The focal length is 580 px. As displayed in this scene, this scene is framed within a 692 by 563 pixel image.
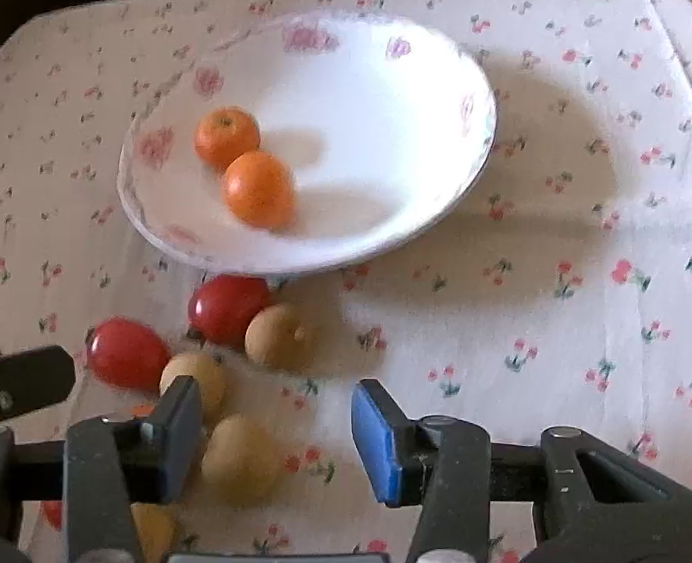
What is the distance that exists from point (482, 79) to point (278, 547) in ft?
0.725

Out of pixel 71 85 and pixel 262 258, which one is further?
pixel 71 85

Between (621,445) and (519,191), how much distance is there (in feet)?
0.413

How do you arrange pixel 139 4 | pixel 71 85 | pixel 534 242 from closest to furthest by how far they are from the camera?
1. pixel 534 242
2. pixel 71 85
3. pixel 139 4

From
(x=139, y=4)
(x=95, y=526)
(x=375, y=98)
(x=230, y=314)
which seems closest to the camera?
(x=95, y=526)

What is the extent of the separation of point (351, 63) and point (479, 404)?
0.202 m

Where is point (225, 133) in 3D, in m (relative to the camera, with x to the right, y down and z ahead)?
(-0.059, -0.073, 0.277)

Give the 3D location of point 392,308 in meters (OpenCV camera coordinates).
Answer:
(0.019, 0.011, 0.241)

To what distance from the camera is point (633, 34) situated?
0.315 m

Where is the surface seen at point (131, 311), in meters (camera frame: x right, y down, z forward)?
(-0.099, 0.015, 0.258)

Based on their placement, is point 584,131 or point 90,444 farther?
point 584,131

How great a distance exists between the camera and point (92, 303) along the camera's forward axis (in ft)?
0.866

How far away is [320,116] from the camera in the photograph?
0.996 ft

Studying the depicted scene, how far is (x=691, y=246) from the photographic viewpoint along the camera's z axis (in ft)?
0.762

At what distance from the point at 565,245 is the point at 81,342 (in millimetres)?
226

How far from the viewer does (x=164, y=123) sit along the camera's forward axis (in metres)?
0.294

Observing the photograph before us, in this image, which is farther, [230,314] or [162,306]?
[162,306]

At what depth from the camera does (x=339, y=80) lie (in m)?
0.313

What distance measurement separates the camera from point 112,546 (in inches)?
2.31

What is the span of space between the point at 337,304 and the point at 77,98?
10.14 inches

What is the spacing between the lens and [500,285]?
24.0 cm

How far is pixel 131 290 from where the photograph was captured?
265mm

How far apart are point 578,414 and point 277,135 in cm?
20.1
